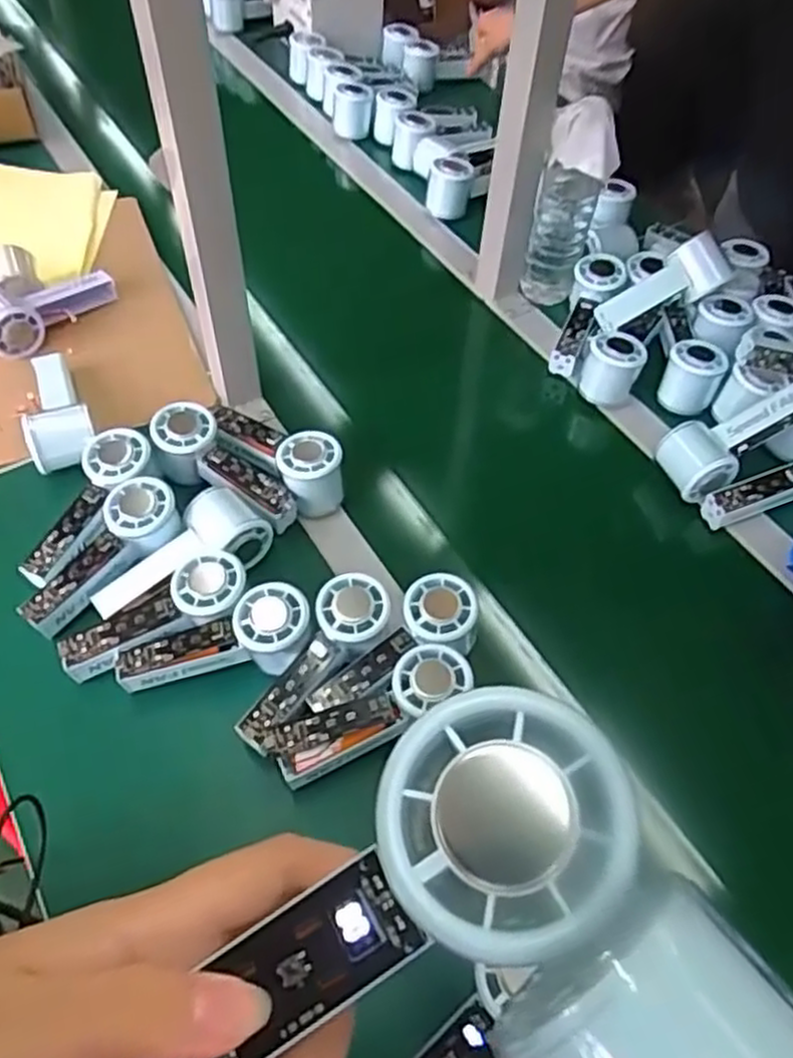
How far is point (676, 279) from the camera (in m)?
0.79
